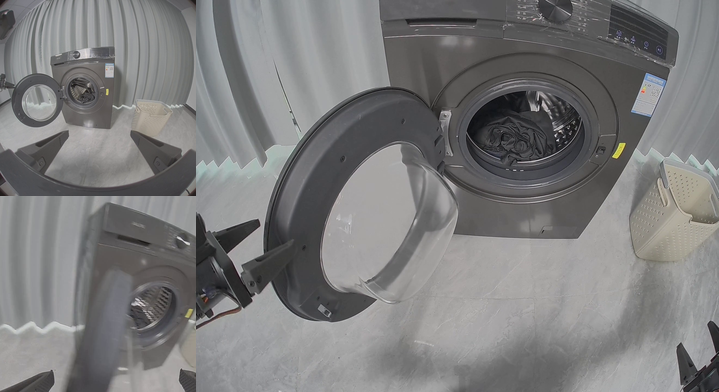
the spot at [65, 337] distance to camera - 39.7 in.
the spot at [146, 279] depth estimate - 19.4 in.
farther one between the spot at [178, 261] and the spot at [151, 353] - The spot at [151, 353].
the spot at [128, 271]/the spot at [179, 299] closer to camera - The spot at [128, 271].
